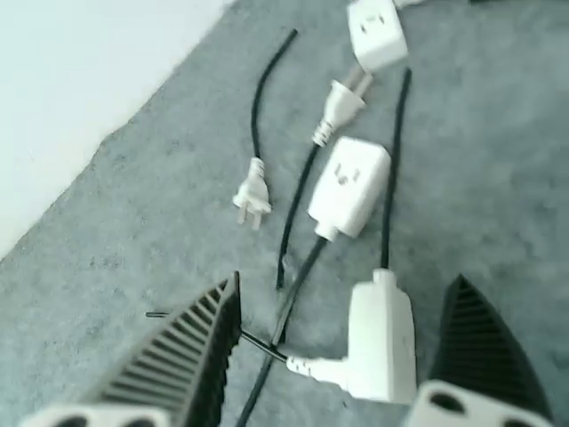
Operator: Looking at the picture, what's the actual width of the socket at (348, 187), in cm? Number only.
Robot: 3.4
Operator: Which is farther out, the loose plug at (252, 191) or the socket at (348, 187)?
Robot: loose plug
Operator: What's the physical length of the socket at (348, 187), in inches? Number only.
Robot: 2.0
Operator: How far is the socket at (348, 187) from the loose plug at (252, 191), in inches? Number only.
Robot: 2.8
